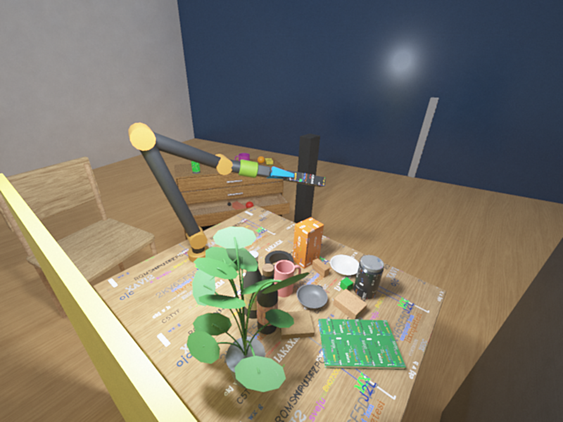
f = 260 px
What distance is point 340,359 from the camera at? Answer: ~69.8 cm
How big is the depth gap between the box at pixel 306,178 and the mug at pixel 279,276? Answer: ~26.7 cm
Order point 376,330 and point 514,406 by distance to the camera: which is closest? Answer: point 514,406
